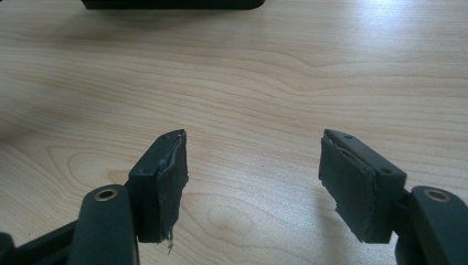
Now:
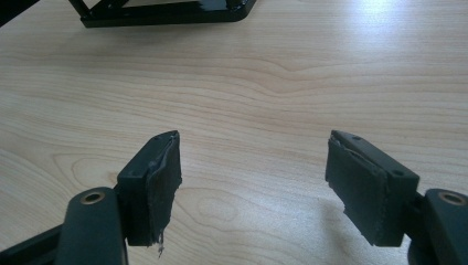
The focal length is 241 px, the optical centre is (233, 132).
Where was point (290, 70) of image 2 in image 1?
[312, 65]
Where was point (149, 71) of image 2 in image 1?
[155, 59]
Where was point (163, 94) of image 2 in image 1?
[170, 85]
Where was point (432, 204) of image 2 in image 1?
on the gripper
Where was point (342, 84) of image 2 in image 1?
[372, 84]
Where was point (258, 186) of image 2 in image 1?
[277, 195]
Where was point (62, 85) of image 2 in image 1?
[60, 70]
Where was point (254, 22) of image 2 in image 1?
[271, 11]
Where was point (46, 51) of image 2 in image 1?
[44, 32]
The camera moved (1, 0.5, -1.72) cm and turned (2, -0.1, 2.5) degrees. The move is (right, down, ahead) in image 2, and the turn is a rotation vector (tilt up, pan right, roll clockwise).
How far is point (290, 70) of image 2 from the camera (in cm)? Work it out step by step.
Same point in image 1: (312, 65)
Lens distortion: small
Without the rotation = (312, 65) rotated by (-2, 0.1, -2.5) degrees = (309, 71)
Disparity in x = 309 - 290 = 19 px
Pixels from centre = 309 - 233 = 76 px
Depth = (focal length * move right - pixels from centre * move ahead) / disparity = (241 * 1 - 76 * (-1.72)) / 19 = (241 - (-130.72)) / 19 = 371.72 / 19 = 19.6 cm
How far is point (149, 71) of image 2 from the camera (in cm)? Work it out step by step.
Same point in image 1: (155, 59)
Lens distortion: small
Without the rotation = (155, 59) rotated by (-2, 0.1, -2.5) degrees = (153, 72)
Disparity in x = 153 - 149 = 4 px, too small to triangulate
Depth ~ 24.4 cm
